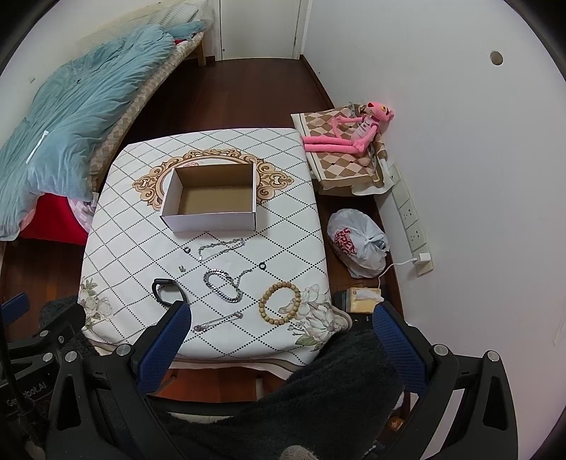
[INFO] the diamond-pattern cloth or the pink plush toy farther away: The pink plush toy
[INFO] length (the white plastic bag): 0.319 meters
